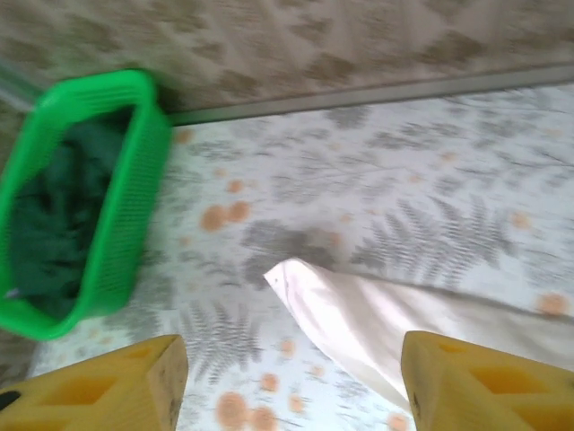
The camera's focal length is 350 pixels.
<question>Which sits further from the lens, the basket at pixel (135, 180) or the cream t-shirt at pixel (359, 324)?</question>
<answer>the basket</answer>
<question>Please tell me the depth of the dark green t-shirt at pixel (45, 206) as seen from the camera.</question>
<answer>about 52.6cm</answer>
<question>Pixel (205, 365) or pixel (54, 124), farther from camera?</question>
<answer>pixel (54, 124)</answer>
